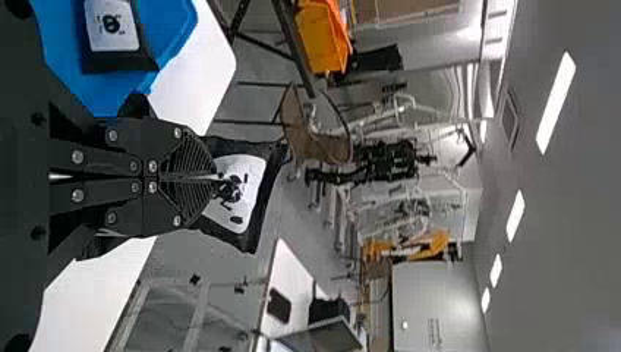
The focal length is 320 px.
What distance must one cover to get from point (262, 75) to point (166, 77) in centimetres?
229.2

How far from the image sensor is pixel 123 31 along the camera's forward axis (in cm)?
40.4

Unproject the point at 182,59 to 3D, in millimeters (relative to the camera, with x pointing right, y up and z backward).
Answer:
(-261, 227, -624)

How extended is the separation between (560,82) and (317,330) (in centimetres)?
351.0

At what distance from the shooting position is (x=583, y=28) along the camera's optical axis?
8.938 feet

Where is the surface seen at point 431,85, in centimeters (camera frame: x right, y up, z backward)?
(169.0, 129.1, -460.2)

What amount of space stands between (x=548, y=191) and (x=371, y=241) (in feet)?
10.348

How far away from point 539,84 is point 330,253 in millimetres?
3144

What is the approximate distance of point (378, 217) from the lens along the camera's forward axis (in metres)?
5.313

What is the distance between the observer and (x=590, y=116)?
278.1 cm

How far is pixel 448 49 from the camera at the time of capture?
4.459m

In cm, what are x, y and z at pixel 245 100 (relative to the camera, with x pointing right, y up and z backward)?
(-53.7, 57.4, -245.8)

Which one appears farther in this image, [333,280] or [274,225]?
[333,280]

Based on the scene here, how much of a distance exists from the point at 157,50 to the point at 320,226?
350.8 centimetres

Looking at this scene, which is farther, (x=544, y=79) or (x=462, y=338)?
(x=462, y=338)

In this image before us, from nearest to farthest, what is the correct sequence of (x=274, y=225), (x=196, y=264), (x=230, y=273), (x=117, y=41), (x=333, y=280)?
(x=117, y=41)
(x=196, y=264)
(x=230, y=273)
(x=274, y=225)
(x=333, y=280)

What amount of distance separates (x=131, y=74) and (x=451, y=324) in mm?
7930

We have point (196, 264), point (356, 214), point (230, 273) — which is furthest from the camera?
point (356, 214)

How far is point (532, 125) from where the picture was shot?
383.1 cm

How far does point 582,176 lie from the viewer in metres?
3.008

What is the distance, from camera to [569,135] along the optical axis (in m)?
3.135

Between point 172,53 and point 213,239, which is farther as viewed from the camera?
point 213,239

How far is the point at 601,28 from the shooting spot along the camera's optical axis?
253.2 centimetres
